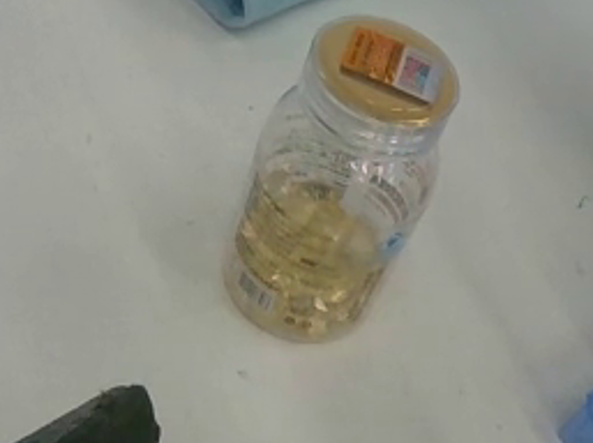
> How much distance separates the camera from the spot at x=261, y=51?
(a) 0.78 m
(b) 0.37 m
b
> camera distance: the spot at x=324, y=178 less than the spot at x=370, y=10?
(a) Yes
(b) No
a
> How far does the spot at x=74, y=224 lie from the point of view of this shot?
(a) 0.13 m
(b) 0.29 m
b
